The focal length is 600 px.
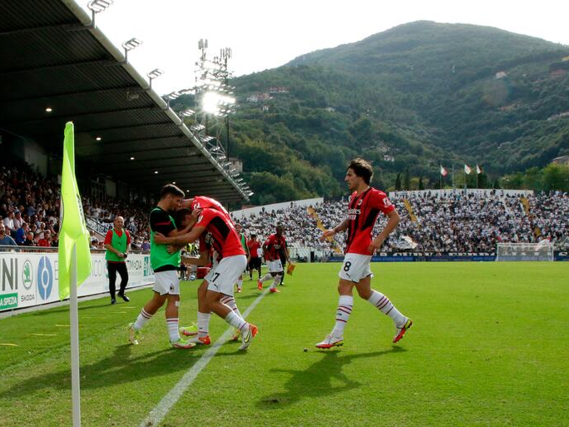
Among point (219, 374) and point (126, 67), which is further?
point (126, 67)

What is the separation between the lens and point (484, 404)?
4.59 m

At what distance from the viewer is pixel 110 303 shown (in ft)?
47.8

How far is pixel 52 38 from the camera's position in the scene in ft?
52.6

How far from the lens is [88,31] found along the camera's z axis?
1556 cm

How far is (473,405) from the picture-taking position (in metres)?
4.55

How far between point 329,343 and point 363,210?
5.34 feet

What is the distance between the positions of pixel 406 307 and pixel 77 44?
452 inches

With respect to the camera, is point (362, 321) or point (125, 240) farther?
point (125, 240)

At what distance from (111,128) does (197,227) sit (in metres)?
22.8

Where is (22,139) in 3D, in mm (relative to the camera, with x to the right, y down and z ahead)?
(-12811, -3624, 29059)

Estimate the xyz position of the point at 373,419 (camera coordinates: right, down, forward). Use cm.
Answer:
(62, 145, 419)

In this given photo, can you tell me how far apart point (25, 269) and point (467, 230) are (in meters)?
55.3

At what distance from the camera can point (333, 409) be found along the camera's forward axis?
4450 millimetres

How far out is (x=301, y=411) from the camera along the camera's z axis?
4.41m

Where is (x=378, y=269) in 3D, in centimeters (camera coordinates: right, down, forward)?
(560, 331, 3548)

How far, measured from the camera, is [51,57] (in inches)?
697

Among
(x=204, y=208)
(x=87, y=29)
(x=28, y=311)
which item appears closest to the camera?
(x=204, y=208)

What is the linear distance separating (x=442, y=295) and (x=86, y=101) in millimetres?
15480

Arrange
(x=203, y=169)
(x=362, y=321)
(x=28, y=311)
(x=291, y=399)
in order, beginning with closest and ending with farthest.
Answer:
(x=291, y=399), (x=362, y=321), (x=28, y=311), (x=203, y=169)

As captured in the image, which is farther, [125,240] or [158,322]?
[125,240]

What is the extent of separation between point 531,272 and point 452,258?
28331mm

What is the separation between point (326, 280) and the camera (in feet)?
77.3
